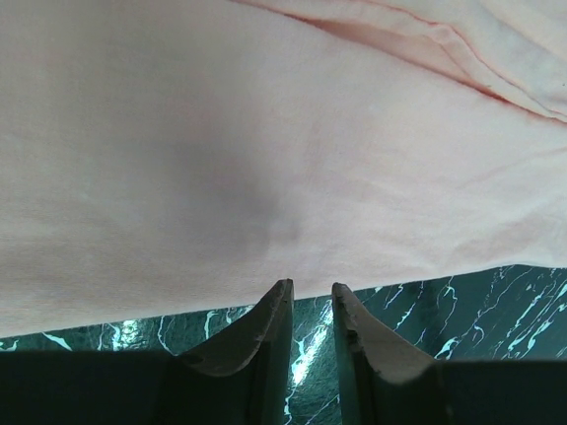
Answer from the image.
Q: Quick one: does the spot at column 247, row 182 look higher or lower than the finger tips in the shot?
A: higher
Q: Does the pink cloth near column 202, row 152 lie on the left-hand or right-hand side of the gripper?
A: left
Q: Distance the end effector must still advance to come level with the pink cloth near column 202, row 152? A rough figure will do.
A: 3 cm
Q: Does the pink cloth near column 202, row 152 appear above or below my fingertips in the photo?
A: above
